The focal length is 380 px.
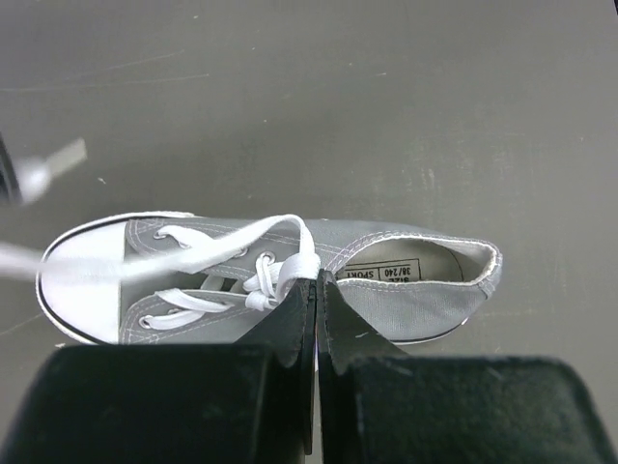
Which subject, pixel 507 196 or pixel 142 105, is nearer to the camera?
pixel 507 196

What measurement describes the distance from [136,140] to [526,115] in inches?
10.81

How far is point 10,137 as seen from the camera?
10.79 inches

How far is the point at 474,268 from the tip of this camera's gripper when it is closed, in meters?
0.088

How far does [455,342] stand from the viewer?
23.5 centimetres

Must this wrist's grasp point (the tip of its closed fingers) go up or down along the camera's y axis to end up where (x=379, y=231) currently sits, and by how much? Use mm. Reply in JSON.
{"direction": "up", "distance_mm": 20}

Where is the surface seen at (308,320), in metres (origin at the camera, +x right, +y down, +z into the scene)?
(-0.001, 0.022, 0.096)

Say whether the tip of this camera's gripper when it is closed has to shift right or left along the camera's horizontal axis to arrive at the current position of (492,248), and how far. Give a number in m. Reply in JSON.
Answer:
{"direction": "right", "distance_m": 0.079}

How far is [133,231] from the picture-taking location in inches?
8.28

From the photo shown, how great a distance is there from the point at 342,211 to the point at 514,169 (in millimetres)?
119

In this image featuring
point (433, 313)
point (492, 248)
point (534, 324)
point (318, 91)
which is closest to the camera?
point (492, 248)

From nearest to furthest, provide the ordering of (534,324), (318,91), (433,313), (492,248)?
1. (492,248)
2. (433,313)
3. (534,324)
4. (318,91)

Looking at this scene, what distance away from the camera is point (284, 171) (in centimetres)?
25.9

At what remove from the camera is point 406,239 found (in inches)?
7.18

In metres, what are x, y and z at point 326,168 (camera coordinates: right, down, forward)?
(0.009, -0.044, 0.258)

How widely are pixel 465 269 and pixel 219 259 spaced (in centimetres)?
12.8

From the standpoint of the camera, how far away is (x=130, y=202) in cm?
26.1

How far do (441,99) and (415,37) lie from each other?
0.168 feet

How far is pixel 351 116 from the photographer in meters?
0.264

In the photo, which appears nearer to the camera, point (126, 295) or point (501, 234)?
point (126, 295)

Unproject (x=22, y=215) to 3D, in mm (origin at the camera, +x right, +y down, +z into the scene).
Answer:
(-206, -12, 264)

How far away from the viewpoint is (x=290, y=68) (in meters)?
0.272

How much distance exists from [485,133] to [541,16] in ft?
0.328

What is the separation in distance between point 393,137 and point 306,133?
6.0cm

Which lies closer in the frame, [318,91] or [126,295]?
[126,295]

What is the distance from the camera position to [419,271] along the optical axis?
0.216 m

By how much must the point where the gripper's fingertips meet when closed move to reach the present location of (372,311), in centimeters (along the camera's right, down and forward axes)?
(3.0, 2.3, 5.2)
